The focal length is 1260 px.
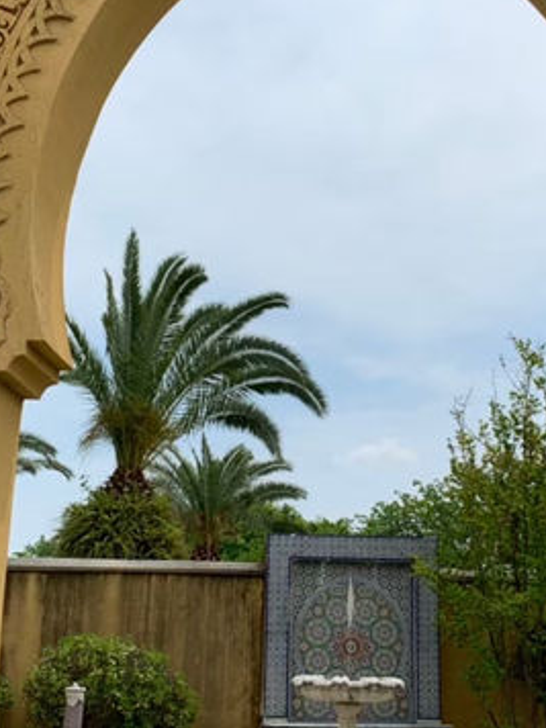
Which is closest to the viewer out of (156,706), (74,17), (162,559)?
(74,17)

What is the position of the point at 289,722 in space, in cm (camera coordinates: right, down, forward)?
(19, 391, 1414)

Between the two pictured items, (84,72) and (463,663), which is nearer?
(84,72)

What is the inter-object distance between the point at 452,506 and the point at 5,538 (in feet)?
34.9

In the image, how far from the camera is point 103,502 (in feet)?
55.3

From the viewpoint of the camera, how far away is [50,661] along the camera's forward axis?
1344 centimetres

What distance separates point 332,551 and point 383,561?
60 centimetres

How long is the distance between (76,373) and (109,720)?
539cm

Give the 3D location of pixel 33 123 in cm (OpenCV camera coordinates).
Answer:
(-78, -79, 414)

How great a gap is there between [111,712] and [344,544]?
330 centimetres

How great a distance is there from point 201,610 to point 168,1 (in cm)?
1073

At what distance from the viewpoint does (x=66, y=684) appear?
13259mm

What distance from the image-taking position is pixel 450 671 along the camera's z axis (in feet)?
47.5

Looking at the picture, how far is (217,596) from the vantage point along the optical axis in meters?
14.7

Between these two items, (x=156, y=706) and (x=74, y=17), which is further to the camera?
(x=156, y=706)

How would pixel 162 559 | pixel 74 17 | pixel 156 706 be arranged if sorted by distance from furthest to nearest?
pixel 162 559 → pixel 156 706 → pixel 74 17

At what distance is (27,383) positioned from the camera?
412 centimetres

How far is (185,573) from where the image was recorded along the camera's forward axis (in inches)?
580

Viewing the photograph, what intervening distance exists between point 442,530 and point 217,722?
328 cm

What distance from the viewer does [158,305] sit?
17538 mm

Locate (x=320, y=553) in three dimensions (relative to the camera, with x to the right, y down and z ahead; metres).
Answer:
(0.56, 2.19, 14.87)

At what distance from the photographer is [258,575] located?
48.8 ft
